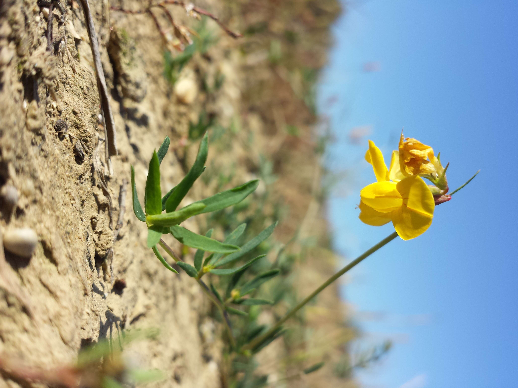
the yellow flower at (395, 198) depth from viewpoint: 8.4 cm
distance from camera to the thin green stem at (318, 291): 9.3 cm
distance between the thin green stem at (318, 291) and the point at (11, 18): 7.1 cm
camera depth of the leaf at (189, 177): 7.3 cm
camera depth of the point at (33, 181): 6.6 cm
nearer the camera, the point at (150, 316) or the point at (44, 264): the point at (44, 264)
